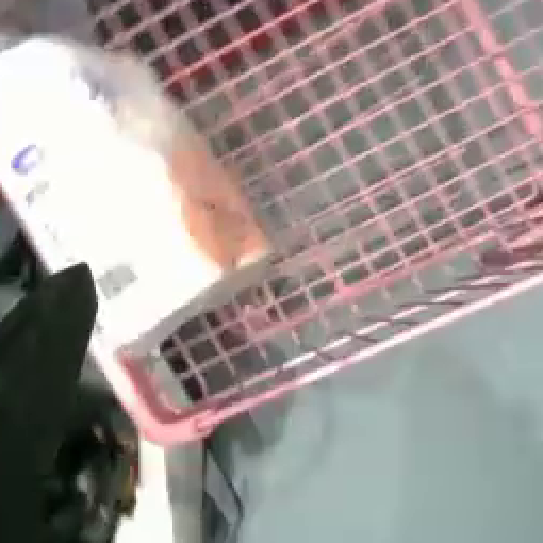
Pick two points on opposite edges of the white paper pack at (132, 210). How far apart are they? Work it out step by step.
Actual size: about 16.7 cm
Opposite edges: (26, 40), (192, 307)
Size in pixels = sqrt((192 - 26)^2 + (307 - 40)^2) = 314 px
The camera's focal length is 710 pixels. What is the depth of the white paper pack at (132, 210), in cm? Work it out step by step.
Depth = focal length * actual size / size in pixels = 710 * 16.7 / 314 = 37.8 cm
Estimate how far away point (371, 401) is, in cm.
111.2
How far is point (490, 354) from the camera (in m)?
1.105
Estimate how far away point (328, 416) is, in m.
1.114
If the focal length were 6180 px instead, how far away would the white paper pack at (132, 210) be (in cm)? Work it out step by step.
Depth = focal length * actual size / size in pixels = 6180 * 16.7 / 314 = 328.7 cm
